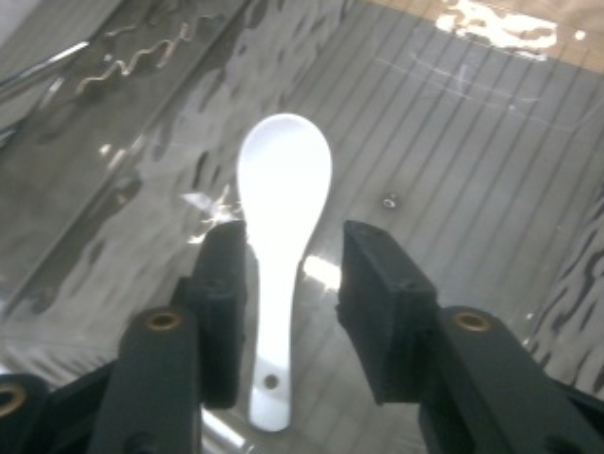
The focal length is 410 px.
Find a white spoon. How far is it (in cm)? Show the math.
Position in the image: (283, 156)
Edge pixels: (284, 114), (284, 426)
Size in the image = 426 - 114 = 312 px
Actual size: about 13.3 cm
Distance from the camera = focal length * actual size / size in the image = 410 * 13.3 / 312 = 17.5 cm
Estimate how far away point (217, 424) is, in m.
0.174
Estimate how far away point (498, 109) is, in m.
0.202
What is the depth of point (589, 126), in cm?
19.1
